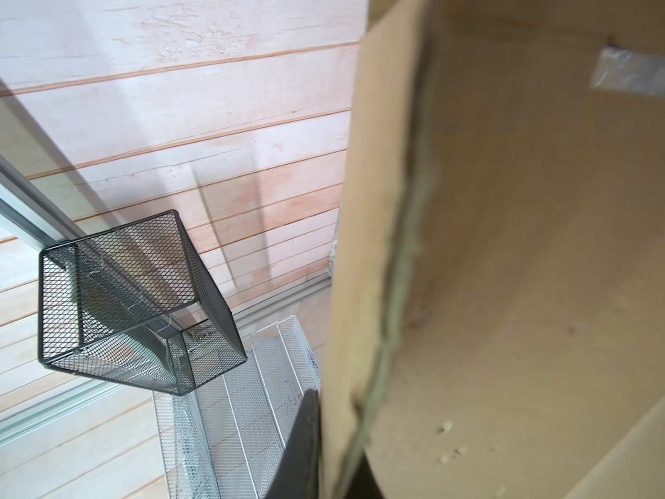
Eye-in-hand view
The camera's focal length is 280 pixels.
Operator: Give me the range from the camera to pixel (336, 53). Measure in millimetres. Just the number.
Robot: 302
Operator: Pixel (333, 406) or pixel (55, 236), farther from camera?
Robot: pixel (55, 236)
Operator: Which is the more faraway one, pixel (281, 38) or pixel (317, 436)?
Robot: pixel (281, 38)
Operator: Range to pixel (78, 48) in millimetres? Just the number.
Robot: 206
